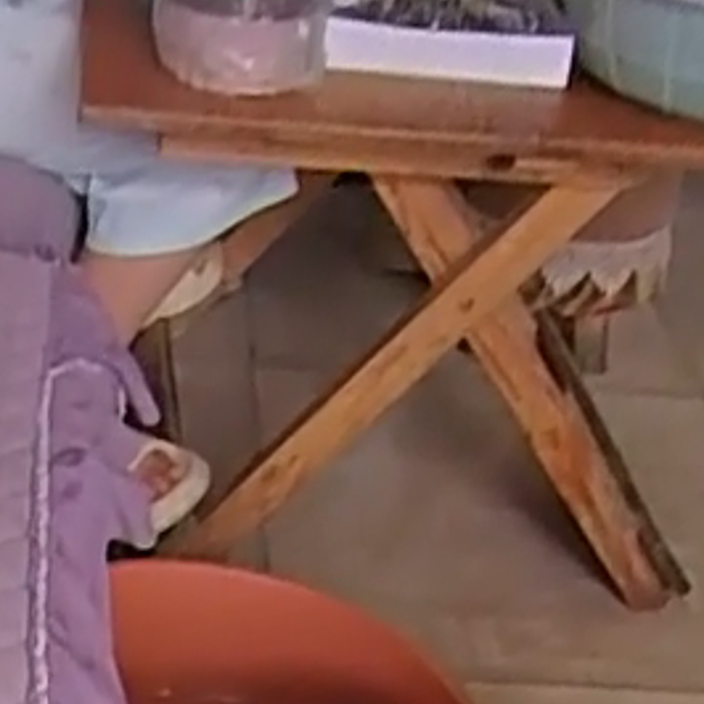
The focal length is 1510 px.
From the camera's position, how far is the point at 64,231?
140.0 centimetres

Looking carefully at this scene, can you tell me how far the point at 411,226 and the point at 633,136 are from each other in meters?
0.189

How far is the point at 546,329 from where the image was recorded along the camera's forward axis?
1.817 metres

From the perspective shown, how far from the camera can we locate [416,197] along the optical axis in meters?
1.216

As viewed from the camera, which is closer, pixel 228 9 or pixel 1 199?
pixel 228 9

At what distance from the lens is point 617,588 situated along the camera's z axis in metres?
1.479

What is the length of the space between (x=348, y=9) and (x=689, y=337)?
850mm

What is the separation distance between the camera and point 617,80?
1162 mm

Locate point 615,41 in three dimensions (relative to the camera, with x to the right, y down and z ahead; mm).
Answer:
(188, -221, 1138)

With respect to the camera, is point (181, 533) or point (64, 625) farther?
point (181, 533)

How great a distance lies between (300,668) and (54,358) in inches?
13.78

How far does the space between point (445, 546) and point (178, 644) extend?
1.564 ft

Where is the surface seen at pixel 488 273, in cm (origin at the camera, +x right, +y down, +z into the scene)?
(10.9, -6.2, 124.9)

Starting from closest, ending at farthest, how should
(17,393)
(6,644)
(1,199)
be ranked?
(6,644), (17,393), (1,199)

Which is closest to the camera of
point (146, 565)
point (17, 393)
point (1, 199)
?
point (17, 393)

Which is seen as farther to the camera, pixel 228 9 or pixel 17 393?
pixel 228 9

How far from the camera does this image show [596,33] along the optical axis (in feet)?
3.776

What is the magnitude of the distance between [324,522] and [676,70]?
0.686m

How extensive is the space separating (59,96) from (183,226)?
0.152 metres

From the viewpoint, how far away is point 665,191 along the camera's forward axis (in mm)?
1752

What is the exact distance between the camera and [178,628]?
45.47 inches

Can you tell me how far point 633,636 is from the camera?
4.951 feet

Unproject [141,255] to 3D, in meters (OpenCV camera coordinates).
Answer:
(-0.189, -0.087, 1.363)
